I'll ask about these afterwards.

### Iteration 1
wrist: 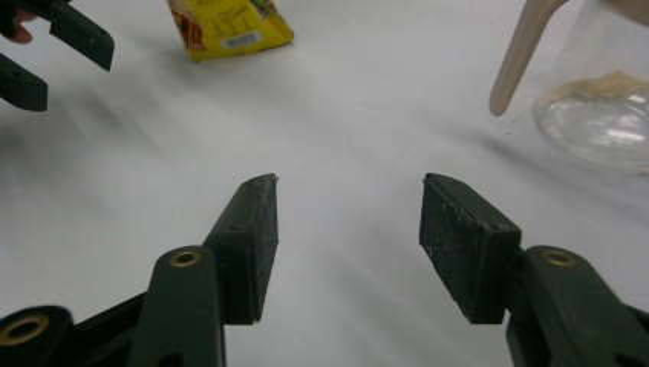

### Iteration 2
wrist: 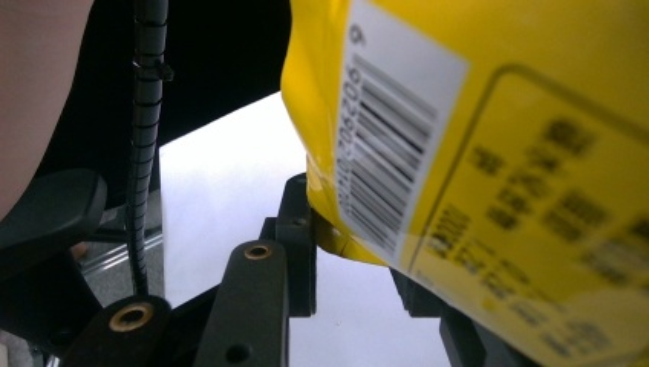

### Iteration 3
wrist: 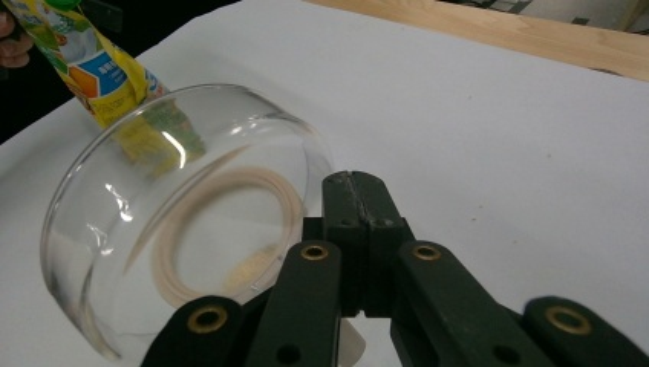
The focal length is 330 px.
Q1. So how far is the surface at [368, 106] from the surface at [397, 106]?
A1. 2.8 centimetres

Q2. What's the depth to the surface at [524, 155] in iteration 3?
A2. 24.9 centimetres

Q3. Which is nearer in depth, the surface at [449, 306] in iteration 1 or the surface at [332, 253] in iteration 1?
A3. The surface at [449, 306] in iteration 1

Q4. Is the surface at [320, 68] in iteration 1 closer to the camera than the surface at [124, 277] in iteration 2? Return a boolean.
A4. True

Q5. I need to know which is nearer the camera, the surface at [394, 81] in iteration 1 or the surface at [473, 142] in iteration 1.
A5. The surface at [473, 142] in iteration 1

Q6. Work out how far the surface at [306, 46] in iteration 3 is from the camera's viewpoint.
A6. 41.6 centimetres

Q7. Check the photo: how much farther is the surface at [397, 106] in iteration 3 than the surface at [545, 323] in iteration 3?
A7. 26.0 centimetres

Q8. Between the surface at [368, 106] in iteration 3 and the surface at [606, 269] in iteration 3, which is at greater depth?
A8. The surface at [368, 106] in iteration 3

